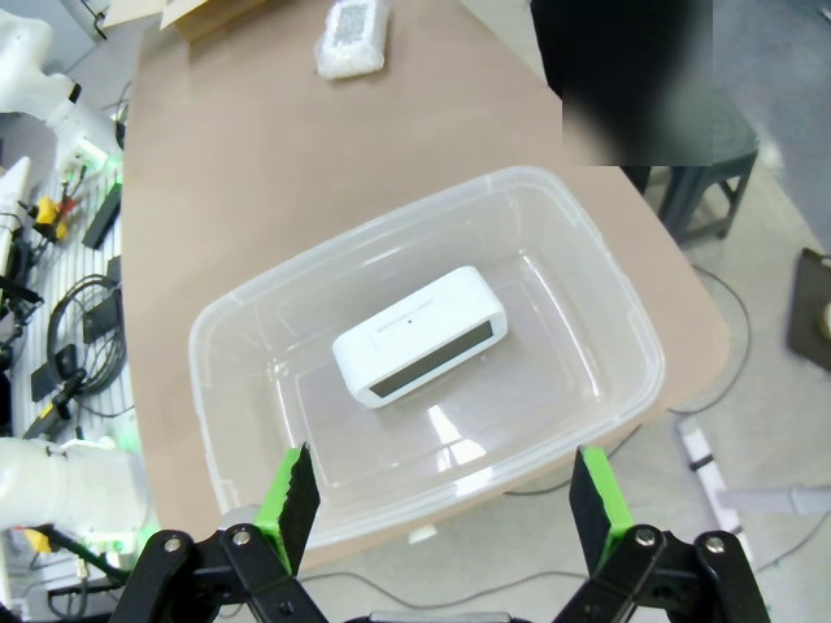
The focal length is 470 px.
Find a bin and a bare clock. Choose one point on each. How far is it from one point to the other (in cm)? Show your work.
Bin: at (261, 292), depth ≈ 37.1 cm
Bare clock: at (418, 335), depth ≈ 35.1 cm
Difference across the image ≈ 13.2 cm
Depth difference = 37.1 - 35.1 = 2.0 cm
Distance = sqrt(difference across the image^2 + depth difference^2) = sqrt(13.2^2 + 2.0^2) = 13.4 cm
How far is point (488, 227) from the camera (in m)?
0.39
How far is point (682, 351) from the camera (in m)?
0.37
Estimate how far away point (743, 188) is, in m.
1.08
